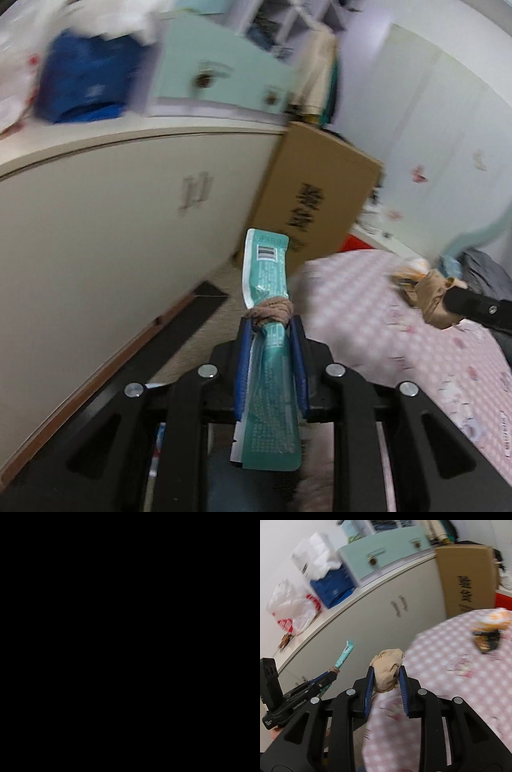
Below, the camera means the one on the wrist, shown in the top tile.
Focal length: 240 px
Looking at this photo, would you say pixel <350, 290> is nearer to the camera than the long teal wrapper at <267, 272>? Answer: no
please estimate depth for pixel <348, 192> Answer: 0.935 m
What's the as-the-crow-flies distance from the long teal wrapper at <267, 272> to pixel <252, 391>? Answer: 0.080 m
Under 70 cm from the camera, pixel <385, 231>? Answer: no
